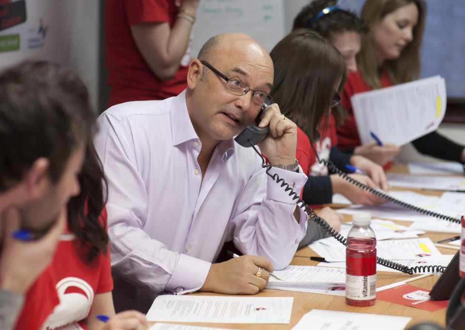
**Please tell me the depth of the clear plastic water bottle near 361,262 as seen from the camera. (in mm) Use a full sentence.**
The clear plastic water bottle near 361,262 has a depth from the camera of 1549 millimetres.

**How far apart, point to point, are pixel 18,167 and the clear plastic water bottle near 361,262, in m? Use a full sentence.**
Taking depth into account, pixel 18,167 and the clear plastic water bottle near 361,262 are 0.715 metres apart.

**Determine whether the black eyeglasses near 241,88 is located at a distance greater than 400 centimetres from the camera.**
nope

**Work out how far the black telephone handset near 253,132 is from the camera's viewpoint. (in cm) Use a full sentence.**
The depth of the black telephone handset near 253,132 is 185.2 centimetres.

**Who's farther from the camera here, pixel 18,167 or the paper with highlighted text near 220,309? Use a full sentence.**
From the camera's viewpoint, the farther of pixel 18,167 and the paper with highlighted text near 220,309 is the paper with highlighted text near 220,309.

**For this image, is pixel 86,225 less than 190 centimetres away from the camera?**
yep

